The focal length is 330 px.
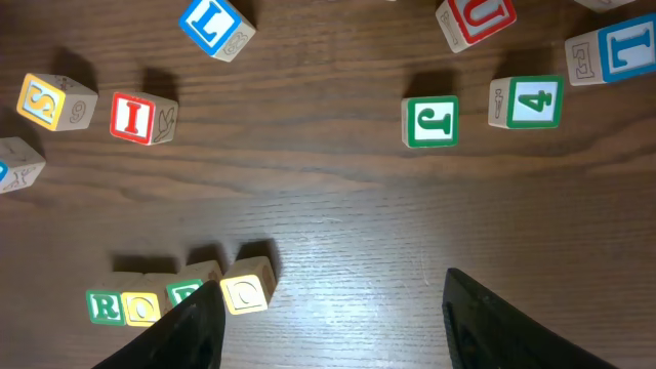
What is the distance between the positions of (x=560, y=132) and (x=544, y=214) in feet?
0.19

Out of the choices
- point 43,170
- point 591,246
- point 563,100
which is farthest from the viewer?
point 43,170

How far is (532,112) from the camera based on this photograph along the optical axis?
194 millimetres

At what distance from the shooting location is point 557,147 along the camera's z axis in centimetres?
22.6

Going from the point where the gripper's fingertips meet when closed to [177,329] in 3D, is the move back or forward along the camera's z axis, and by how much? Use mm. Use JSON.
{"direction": "back", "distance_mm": 26}

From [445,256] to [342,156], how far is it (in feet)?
0.36

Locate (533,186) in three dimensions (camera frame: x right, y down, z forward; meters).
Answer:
(0.148, 0.002, 0.234)

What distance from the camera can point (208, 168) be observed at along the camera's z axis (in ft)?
0.84

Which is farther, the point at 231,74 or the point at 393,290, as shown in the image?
the point at 393,290

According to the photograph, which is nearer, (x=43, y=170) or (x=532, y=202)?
(x=532, y=202)

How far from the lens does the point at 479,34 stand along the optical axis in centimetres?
18.8

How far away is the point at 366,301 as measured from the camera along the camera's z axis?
0.879ft

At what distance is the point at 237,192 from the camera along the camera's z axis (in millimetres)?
257

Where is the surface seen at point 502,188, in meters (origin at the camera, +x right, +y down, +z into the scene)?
(0.127, 0.004, 0.236)

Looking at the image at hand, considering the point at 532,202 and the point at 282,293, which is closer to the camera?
the point at 532,202

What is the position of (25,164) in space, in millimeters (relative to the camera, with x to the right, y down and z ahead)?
(-228, -14, 250)

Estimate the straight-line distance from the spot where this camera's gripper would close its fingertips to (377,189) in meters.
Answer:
0.16

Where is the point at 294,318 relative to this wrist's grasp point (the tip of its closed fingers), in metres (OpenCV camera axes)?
(-0.025, 0.079, 0.183)

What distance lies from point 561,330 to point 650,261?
0.260ft

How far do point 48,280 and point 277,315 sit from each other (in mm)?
209

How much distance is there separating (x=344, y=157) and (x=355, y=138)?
1.5 centimetres

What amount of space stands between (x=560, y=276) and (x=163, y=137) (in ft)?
1.01

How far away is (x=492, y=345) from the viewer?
69mm

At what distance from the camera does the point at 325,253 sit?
262 millimetres

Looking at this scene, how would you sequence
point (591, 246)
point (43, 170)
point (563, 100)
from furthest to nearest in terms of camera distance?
point (43, 170) > point (591, 246) > point (563, 100)

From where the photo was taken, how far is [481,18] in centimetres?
18.5

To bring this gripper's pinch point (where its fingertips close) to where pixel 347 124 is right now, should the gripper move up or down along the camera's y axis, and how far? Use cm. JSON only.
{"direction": "up", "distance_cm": 7.6}
